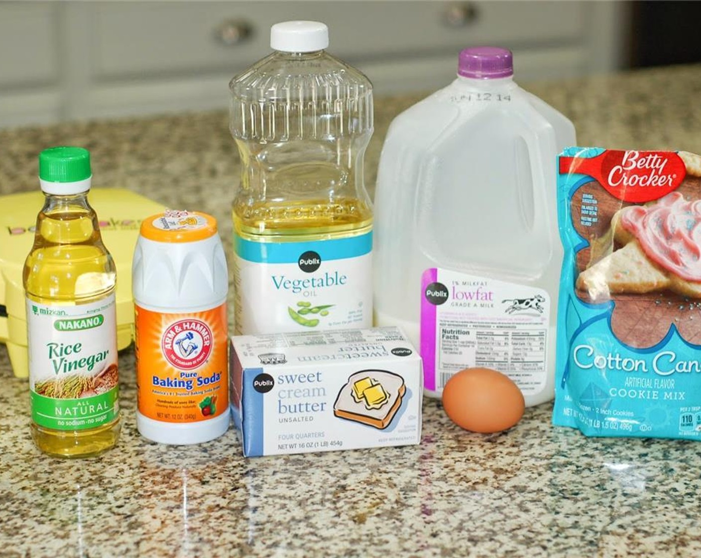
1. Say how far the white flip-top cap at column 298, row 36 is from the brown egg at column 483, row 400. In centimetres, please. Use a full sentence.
The Euclidean distance from the white flip-top cap at column 298, row 36 to the brown egg at column 483, row 400 measures 27.8 cm.
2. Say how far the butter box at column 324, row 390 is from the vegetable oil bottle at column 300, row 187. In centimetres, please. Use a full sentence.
The Euclidean distance from the butter box at column 324, row 390 to the vegetable oil bottle at column 300, row 187 measures 22.3 cm.
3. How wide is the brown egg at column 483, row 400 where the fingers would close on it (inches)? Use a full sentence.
To fit around the brown egg at column 483, row 400, the fingers should spread 1.7 in.
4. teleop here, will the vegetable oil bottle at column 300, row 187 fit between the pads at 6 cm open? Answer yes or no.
no
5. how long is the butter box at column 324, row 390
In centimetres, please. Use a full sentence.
A ruler laid along the butter box at column 324, row 390 would read about 12.9 cm.
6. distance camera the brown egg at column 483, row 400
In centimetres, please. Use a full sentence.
The brown egg at column 483, row 400 is at a depth of 117.2 cm.
